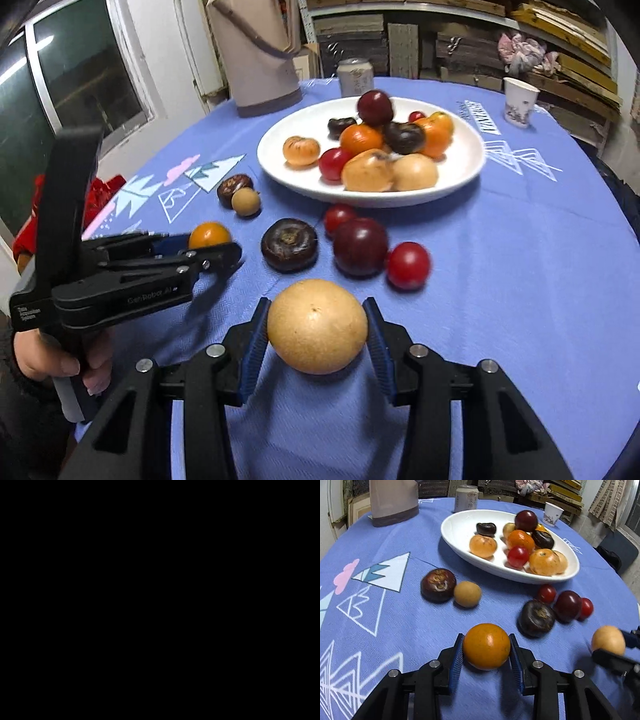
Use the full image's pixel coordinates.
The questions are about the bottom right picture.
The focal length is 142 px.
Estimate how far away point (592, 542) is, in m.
1.20
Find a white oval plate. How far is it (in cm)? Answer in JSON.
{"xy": [458, 526], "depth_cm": 24.3}
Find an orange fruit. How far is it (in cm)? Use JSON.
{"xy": [486, 646], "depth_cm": 9.3}
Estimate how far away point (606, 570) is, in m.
0.32
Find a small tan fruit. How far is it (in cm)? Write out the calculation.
Location: (467, 594)
Edge pixels: (454, 591), (480, 598)
Size in pixels = √((480 − 454)² + (598 − 591)²) = 27 px
Actual size ≈ 2.9 cm
Depth = focal length × actual size / size in pixels = 142 × 2.9 / 27 = 15.3 cm
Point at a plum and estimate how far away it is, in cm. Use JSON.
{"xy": [568, 606], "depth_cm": 14.7}
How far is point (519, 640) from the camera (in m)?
0.14
